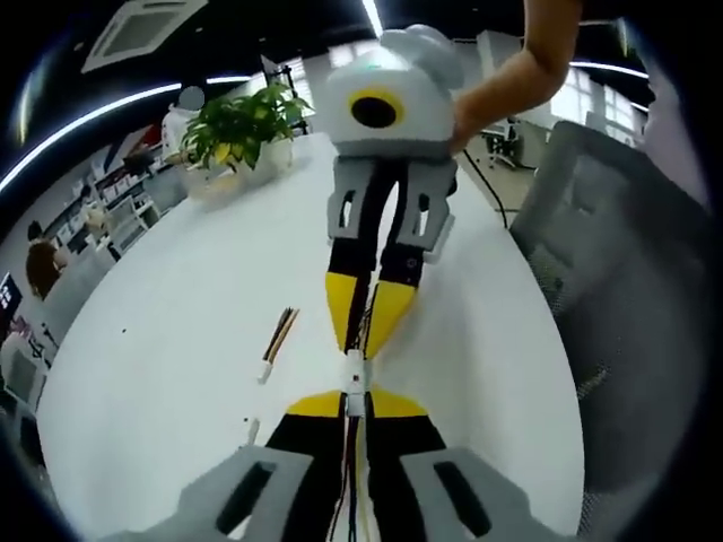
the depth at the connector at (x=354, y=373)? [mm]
130 mm
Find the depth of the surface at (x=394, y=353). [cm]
17.8 cm
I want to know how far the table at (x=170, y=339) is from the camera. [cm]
22.6 cm
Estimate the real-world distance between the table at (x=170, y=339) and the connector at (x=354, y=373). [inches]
10.1 in
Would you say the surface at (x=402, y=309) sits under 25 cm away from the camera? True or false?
true
